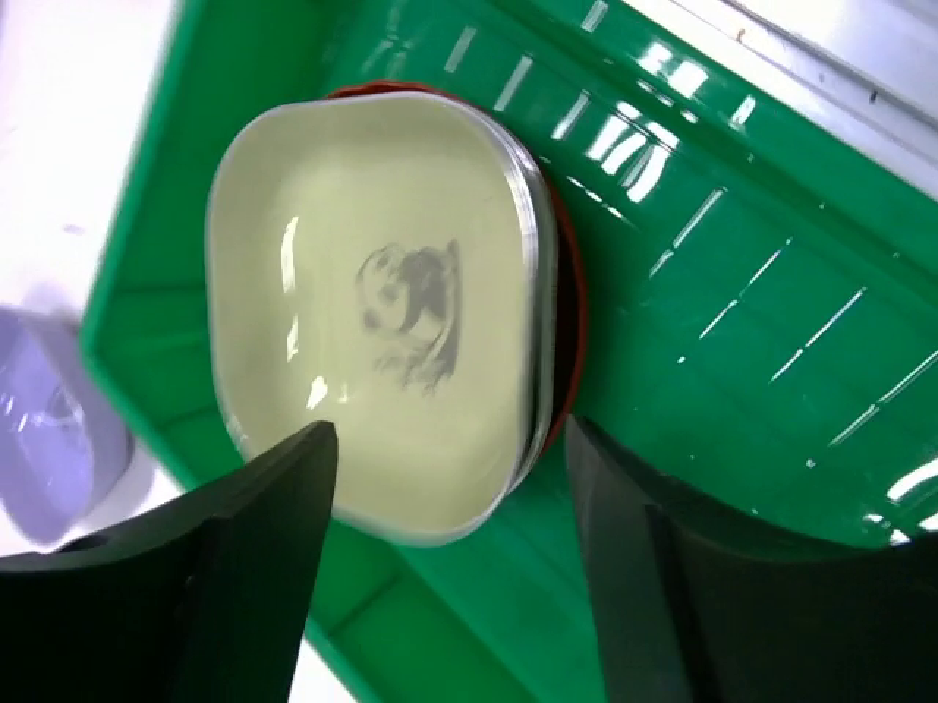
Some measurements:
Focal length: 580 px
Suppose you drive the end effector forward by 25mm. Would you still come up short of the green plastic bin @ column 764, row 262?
yep
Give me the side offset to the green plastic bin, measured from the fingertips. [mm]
right by 101
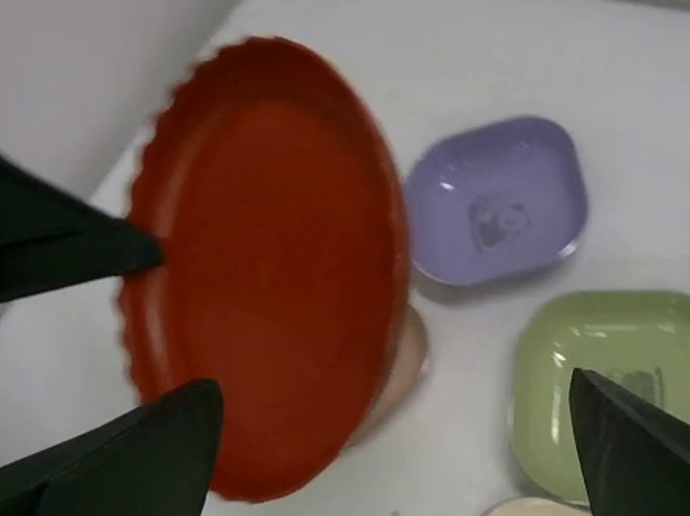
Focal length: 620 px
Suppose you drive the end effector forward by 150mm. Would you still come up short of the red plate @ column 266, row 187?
nope
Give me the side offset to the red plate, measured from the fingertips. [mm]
left by 53
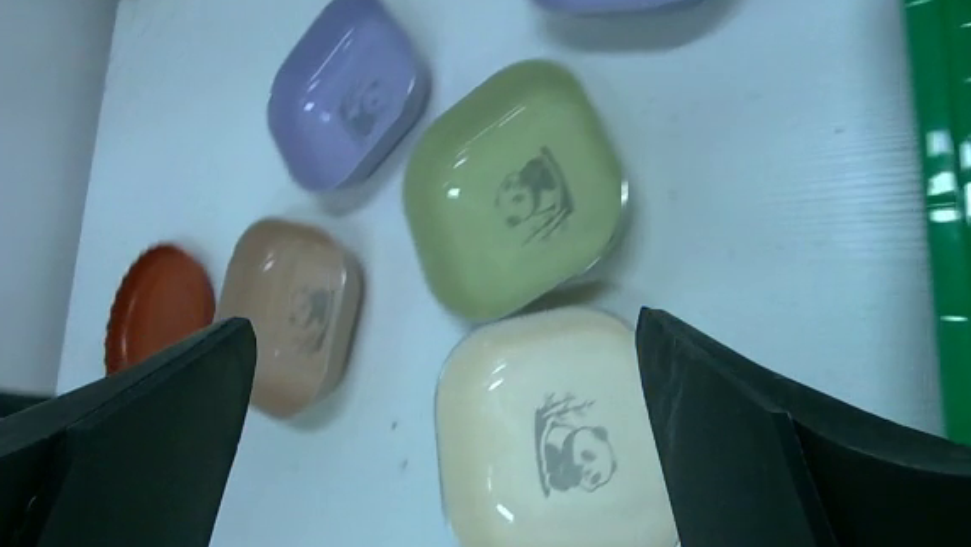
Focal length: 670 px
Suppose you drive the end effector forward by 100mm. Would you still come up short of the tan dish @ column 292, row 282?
yep
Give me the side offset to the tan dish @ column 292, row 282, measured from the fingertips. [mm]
left by 136
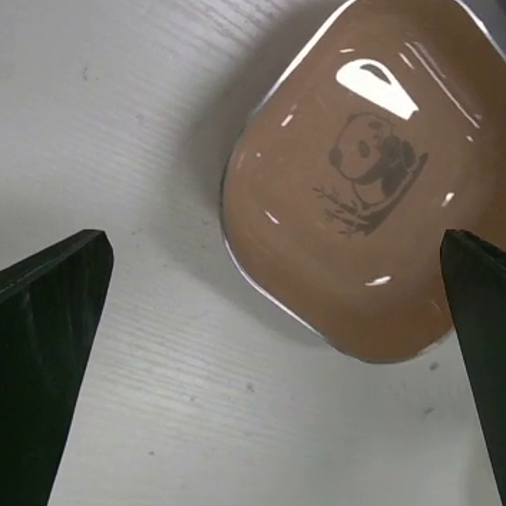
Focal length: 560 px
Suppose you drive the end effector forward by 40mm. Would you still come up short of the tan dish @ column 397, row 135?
yep
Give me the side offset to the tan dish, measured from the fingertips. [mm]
right by 55
